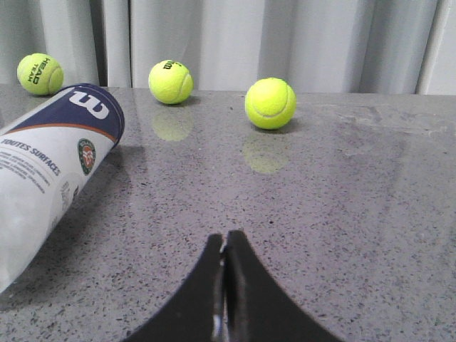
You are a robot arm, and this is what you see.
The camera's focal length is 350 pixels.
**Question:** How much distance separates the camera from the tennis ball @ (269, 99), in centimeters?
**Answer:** I'd estimate 43.7 centimeters.

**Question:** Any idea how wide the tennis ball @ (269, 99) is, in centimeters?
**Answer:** Approximately 6.5 centimeters.

